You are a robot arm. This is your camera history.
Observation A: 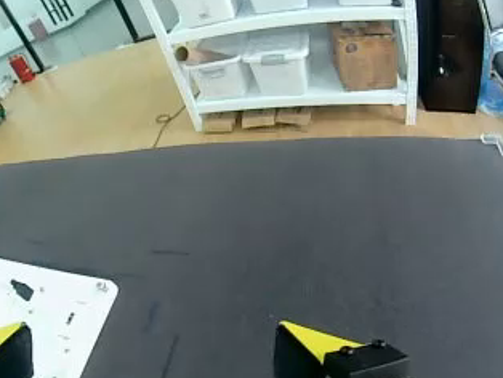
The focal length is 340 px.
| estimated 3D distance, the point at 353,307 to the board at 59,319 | 29.8 centimeters. |
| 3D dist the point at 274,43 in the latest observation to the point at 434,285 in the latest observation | 134.3 centimeters. |
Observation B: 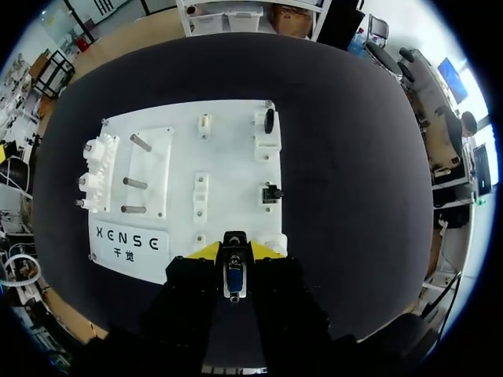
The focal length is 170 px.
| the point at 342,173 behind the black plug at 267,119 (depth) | 4.9 centimeters. |
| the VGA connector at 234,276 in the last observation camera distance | 9.2 centimeters. |
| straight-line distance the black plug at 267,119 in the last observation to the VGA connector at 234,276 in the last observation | 14.4 centimeters. |
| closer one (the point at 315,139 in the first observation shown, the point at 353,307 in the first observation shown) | The point at 353,307 in the first observation shown. |
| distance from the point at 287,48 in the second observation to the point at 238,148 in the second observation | 26.1 centimeters. |
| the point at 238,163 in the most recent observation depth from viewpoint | 19.9 centimeters. |
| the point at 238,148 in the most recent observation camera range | 20.2 centimeters. |
